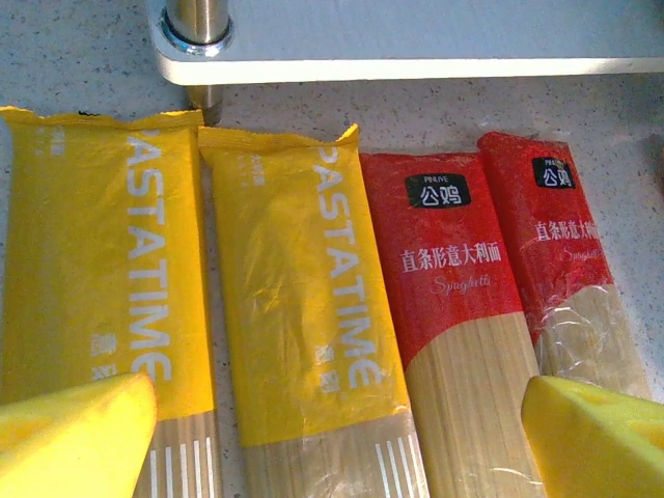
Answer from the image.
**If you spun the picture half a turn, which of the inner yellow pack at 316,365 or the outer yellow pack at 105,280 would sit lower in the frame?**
The outer yellow pack

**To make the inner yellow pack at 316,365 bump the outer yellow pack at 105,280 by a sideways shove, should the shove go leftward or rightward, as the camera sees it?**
Leftward

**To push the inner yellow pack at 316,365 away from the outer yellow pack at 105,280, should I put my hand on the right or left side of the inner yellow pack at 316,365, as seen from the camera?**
Left

